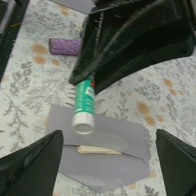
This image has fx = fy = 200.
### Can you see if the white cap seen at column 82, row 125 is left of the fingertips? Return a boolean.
True

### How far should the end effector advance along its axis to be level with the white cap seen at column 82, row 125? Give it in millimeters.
17

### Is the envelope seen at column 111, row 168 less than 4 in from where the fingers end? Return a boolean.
False

